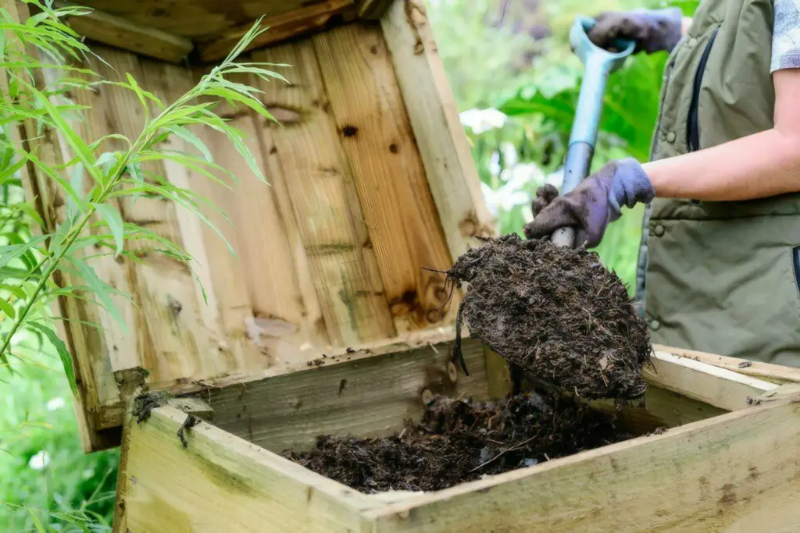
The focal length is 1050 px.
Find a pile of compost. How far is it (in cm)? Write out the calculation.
Pixel: (464, 442)
Edges: (291, 460), (610, 419)
Size in the image = √((610 - 291)² + (460 - 419)²) = 322 px
True size ≈ 46.8 cm
Depth = focal length × true size / size in the image = 1050 × 46.8 / 322 = 152.6 cm
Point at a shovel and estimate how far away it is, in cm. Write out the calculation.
Pixel: (582, 132)
Edges: (519, 391), (592, 20)
Size in the image = √((592 - 519)² + (391 - 20)²) = 378 px
True size ≈ 68.0 cm
Depth = focal length × true size / size in the image = 1050 × 68.0 / 378 = 188.9 cm
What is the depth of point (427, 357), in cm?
170.8
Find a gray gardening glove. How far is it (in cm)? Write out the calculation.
Pixel: (591, 203)
Edges: (525, 232), (648, 177)
Size in the image = √((648 - 525)² + (232 - 177)²) = 135 px
True size ≈ 20.7 cm
Depth = focal length × true size / size in the image = 1050 × 20.7 / 135 = 161.0 cm
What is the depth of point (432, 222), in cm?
187.6
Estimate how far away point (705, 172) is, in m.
1.587
